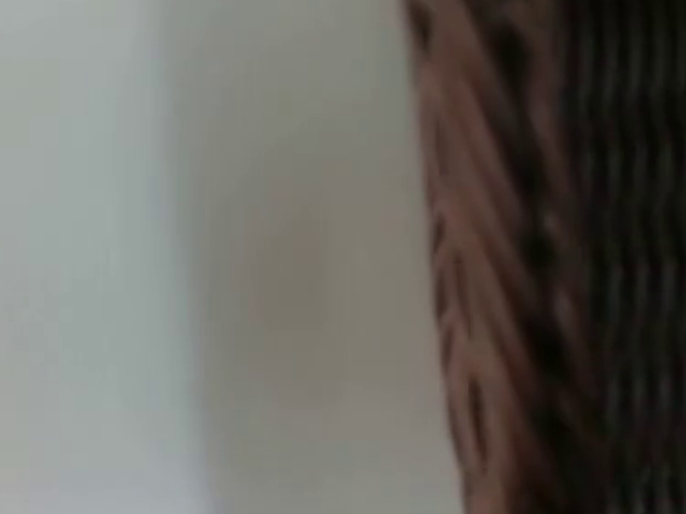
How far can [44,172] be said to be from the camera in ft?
0.653

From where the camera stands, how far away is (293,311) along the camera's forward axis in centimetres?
21.1

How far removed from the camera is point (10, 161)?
0.197 metres

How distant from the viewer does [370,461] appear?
0.213 m

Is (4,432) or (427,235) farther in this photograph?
(427,235)

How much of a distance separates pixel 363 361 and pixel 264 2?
7.1cm

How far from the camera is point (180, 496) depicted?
20.0cm

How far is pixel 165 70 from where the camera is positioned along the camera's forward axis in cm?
20.8

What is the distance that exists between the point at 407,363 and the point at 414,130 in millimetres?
46

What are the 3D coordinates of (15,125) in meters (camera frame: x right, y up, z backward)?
(-0.057, 0.023, -0.198)

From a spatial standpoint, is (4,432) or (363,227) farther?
(363,227)

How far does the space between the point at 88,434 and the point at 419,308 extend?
68mm

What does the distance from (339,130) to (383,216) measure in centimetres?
1.9

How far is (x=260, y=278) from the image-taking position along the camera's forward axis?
0.210m

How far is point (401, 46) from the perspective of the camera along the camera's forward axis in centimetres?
22.5

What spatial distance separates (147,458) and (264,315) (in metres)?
0.034

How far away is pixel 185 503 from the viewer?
7.89 inches

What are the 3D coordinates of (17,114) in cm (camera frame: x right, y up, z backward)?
(-5.7, 2.5, -19.9)

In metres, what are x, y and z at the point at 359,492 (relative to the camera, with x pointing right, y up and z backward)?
(0.003, -0.045, -0.211)

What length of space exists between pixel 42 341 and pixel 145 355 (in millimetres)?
18
